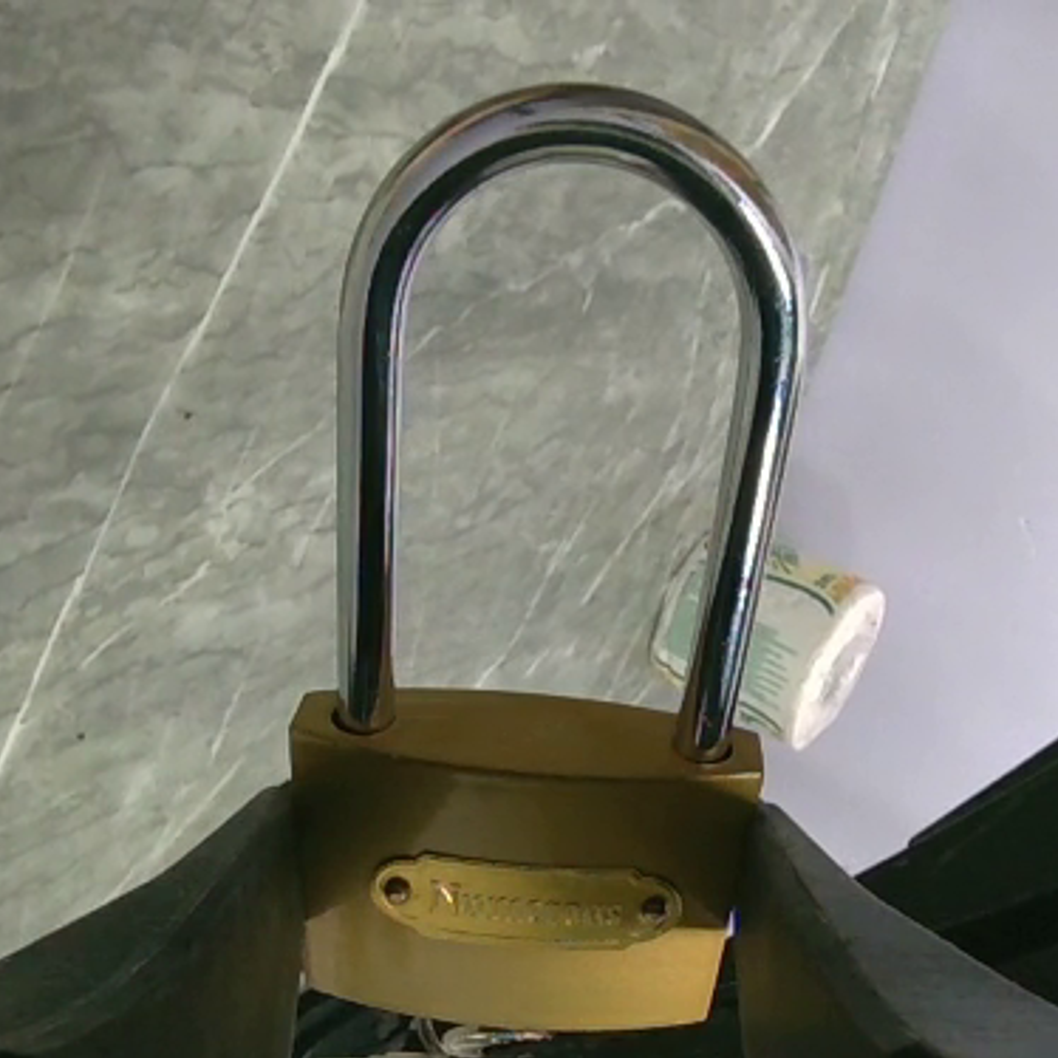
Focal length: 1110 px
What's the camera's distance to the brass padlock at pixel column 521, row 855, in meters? Somewhere near 0.134 meters.
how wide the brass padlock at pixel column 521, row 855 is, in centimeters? My estimate is 4.6 centimeters.
